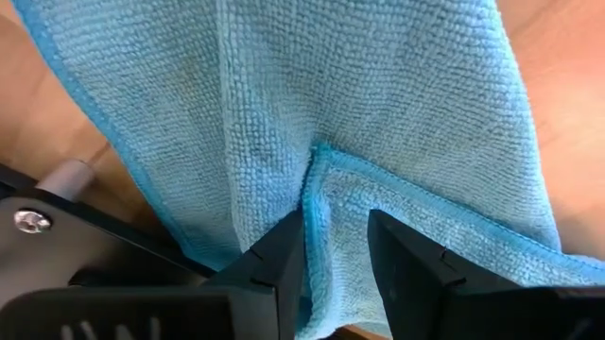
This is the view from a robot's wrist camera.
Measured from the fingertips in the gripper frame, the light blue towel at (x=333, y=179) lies 0.0 centimeters left, 1.6 centimeters up and 0.4 centimeters forward.
